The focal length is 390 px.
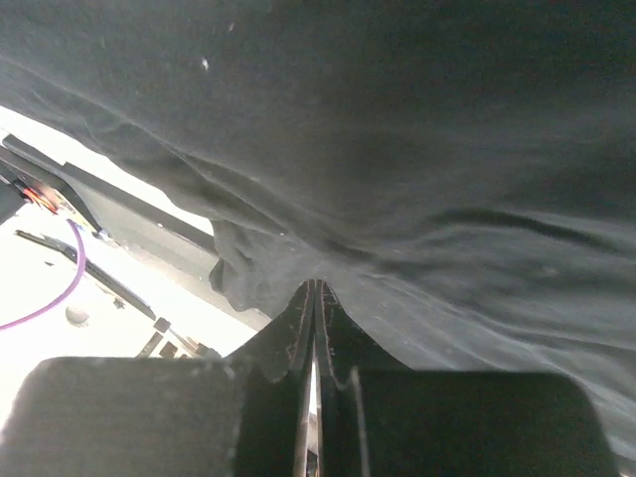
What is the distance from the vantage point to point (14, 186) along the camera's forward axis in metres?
0.32

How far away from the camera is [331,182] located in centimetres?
14.4

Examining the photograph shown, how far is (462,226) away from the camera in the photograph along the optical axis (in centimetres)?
13.0

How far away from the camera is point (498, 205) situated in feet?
0.40

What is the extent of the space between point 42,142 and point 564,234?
305 mm

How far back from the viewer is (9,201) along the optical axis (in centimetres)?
33.9

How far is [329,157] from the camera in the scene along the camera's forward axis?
136 millimetres

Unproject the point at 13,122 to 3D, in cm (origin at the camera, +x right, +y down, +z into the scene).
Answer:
(-20.1, -7.9, 24.9)

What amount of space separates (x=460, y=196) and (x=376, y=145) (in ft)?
0.10

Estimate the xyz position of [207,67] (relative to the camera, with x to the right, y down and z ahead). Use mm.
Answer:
(-38, -58, 128)

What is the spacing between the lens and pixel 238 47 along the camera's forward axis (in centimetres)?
11.4

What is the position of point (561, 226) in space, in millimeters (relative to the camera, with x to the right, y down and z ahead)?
(72, -5, 115)

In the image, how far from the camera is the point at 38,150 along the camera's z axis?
10.73 inches

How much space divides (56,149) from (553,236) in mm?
292

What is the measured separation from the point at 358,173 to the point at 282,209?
0.05 m

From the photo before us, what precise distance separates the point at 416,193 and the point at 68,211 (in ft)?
1.00

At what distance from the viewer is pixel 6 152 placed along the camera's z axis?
0.949 feet
